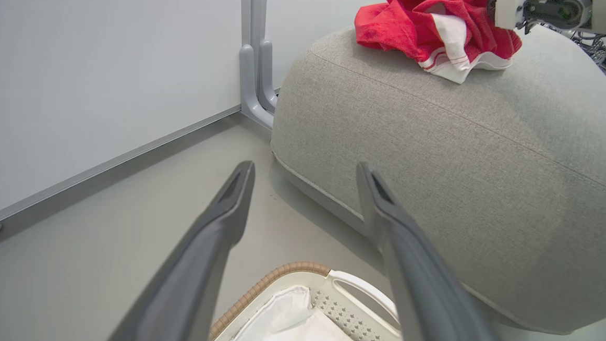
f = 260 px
- the point at (284, 24) camera range: 70.4 centimeters.
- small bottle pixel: Can't see any small bottle.
- grey fabric seat in view: True.
